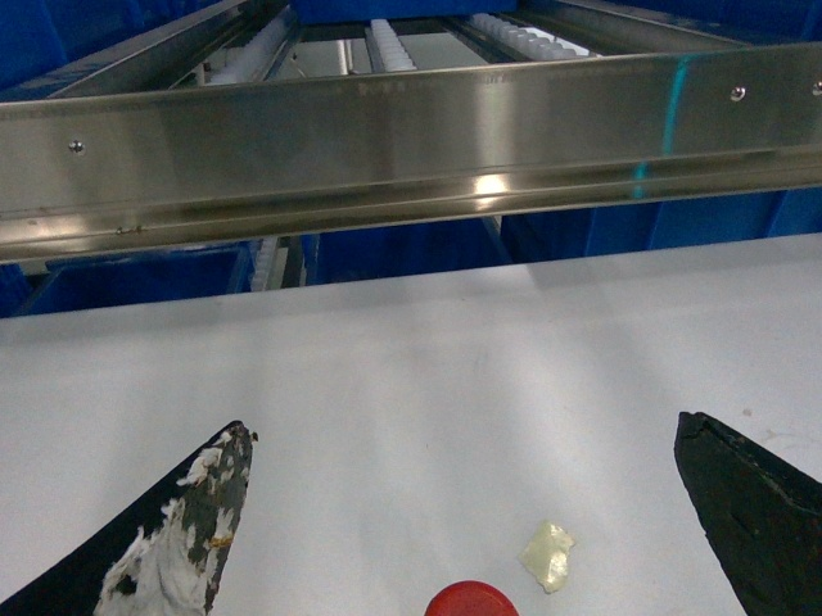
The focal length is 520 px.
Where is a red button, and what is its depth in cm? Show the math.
Position in the image: (464, 597)
Edges: (433, 598), (506, 598)
Span in the image = 506 - 433 = 73 px
Physical span ~ 2.8 cm
Depth = focal length * physical span / span in the image = 520 * 2.8 / 73 = 19.9 cm
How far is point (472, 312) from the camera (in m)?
0.416
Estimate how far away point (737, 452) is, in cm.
8.6
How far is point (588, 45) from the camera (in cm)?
58.3
